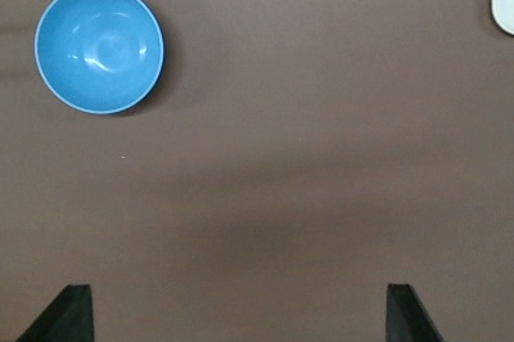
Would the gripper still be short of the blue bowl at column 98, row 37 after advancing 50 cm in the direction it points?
No.
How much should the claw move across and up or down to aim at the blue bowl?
18.3 cm to the left, then 10.5 cm up.
